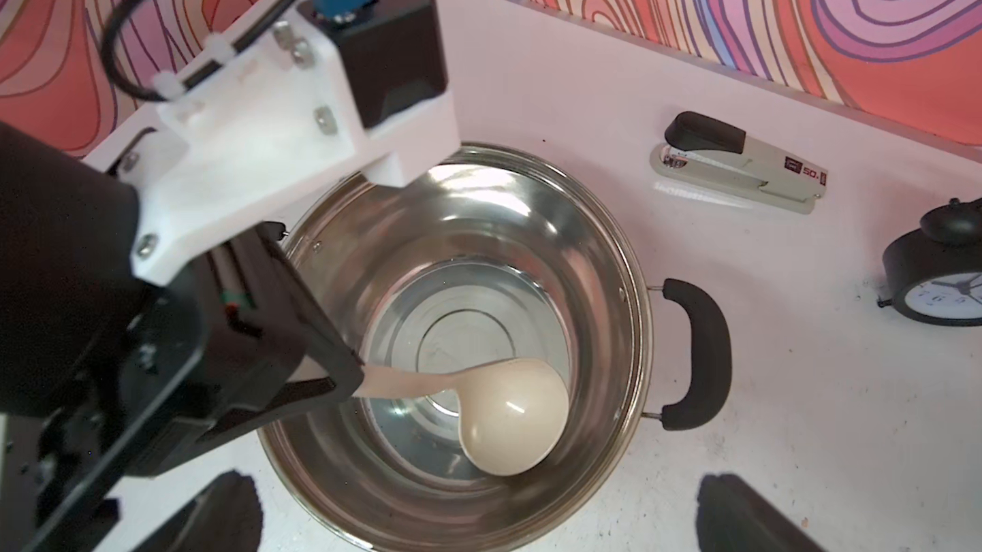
What's the grasp width for the stapler at (739, 166)? No need to be exact.

6cm

How long is the stapler at (739, 166) from one end to the other? No need to be exact.

15cm

Need the closer of the black alarm clock at (971, 278) and the stapler at (739, 166) to the camera.

the black alarm clock

